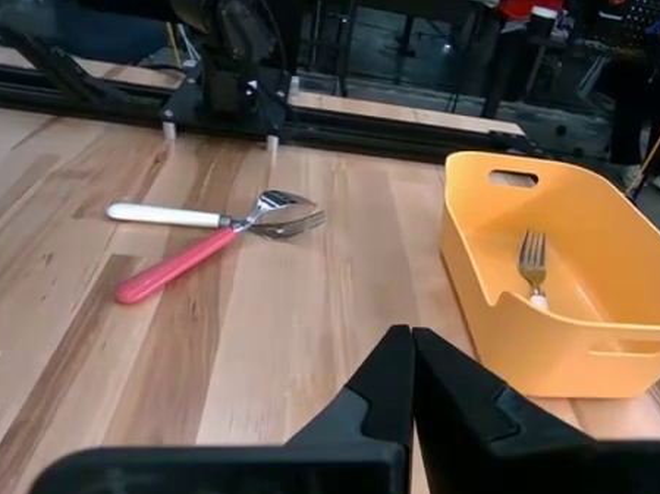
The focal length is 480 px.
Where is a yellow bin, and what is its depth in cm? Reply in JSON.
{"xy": [637, 307], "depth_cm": 33.9}
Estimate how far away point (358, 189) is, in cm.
48.1
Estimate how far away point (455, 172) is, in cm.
39.8
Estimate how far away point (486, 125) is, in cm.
68.9
